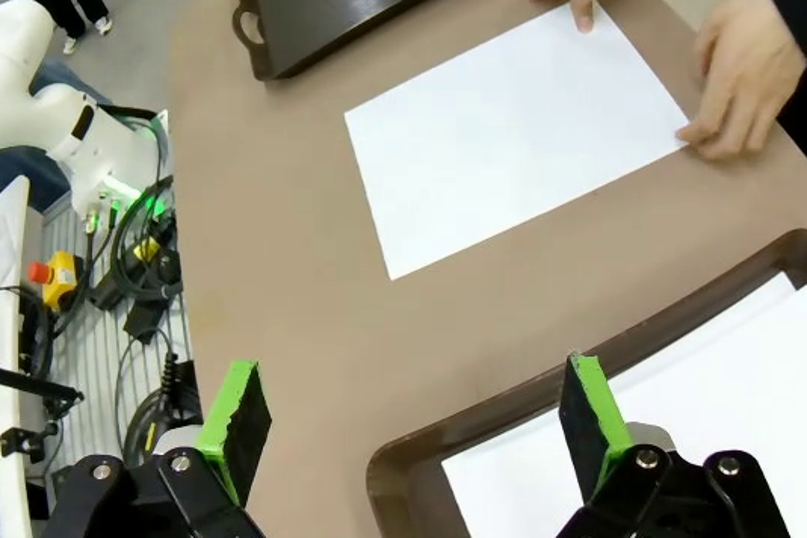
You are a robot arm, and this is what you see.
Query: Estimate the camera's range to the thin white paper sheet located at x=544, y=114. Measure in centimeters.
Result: Depth: 49.2 cm.
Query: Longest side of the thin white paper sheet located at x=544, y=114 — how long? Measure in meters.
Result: I'd put the thin white paper sheet located at x=544, y=114 at 0.297 m.
